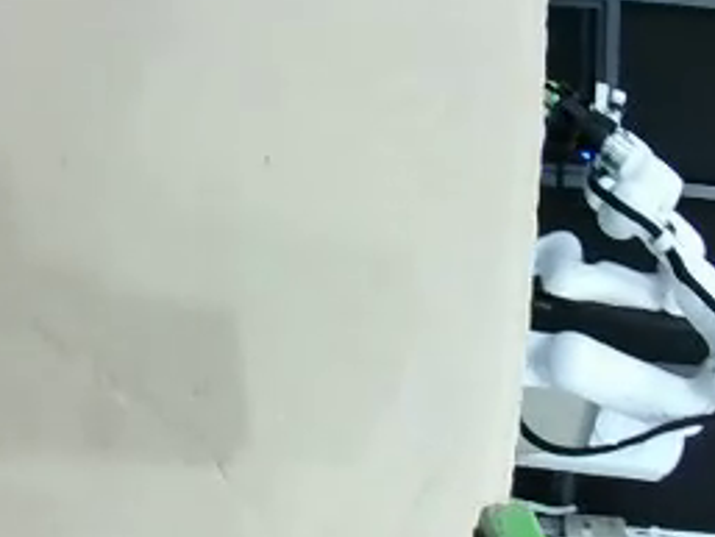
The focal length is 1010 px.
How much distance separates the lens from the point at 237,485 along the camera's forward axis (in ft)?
0.520

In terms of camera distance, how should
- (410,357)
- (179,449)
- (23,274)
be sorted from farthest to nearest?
(410,357), (179,449), (23,274)

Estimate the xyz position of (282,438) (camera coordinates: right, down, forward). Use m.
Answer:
(-0.012, 0.028, 0.163)

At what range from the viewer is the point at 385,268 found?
171 millimetres

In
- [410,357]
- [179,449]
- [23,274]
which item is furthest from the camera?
[410,357]

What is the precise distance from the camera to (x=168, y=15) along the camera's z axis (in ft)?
0.436

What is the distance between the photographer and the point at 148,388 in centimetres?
14.2

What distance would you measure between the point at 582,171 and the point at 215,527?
1907 mm

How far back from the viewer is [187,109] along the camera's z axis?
0.138 m

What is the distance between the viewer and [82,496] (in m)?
0.138

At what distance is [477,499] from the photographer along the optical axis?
8.08 inches

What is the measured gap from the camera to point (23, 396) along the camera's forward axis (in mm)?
129

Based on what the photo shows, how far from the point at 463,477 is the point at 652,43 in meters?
4.553

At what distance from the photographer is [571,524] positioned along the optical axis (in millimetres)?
4952

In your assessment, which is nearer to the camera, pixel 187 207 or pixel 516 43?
pixel 187 207

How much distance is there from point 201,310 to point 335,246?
27 mm

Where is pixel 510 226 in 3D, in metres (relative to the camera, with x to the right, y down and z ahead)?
(0.030, -0.008, 0.194)

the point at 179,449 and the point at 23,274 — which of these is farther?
the point at 179,449

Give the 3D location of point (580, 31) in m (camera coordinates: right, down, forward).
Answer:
(1.045, -1.063, 4.485)

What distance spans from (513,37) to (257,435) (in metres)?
0.087

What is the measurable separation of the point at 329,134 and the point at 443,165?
0.092ft

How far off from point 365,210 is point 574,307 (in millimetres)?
2540
